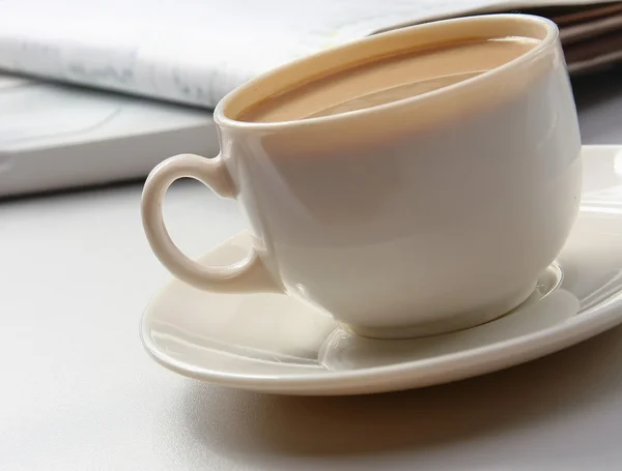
### Which would measure longer end to end, the cup base or the cup rim seen at [397, 104]? Answer in a sentence.
Of the cup base and the cup rim seen at [397, 104], the object with the longer maximum extent is the cup rim.

### How wide is the cup handle where the fingers would close on it? Answer in a sentence.
The real-world width of the cup handle is close to 2.5 centimeters.

### Need the cup handle's length. Answer in a sentence.
At full length, the cup handle measures close to 3.8 centimeters.

### What's the camera depth reading for the cup rim seen at [397, 104]? Answer in a sentence.
In this image, the depth of the cup rim seen at [397, 104] is roughly 30.3 centimeters.

### For this image, determine the depth of the white ceramic cup. Answer in a sentence.
The distance from the camera to the white ceramic cup is 30.9 centimeters.

### Distance of the cup handle from the lens? Answer in a sentence.
The cup handle appears at a camera distance of 35.2 centimeters.

